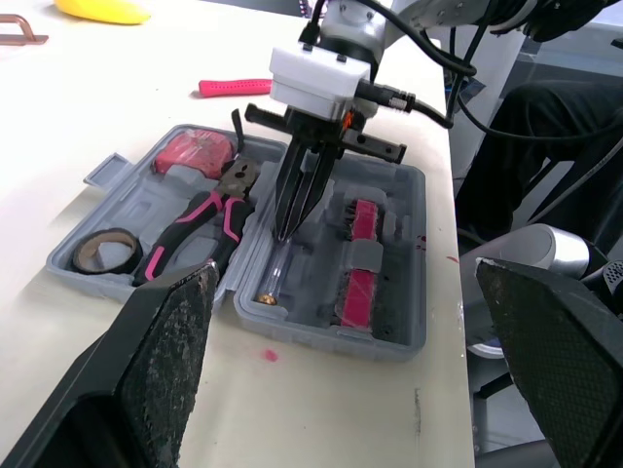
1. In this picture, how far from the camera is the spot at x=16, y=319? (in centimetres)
22.3 centimetres
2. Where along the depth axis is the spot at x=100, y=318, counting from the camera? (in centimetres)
22.7 centimetres
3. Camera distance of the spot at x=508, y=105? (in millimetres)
995 millimetres
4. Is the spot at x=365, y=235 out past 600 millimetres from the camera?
no
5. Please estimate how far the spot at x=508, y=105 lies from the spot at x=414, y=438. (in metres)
1.020 metres
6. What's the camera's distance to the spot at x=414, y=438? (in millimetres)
203 millimetres
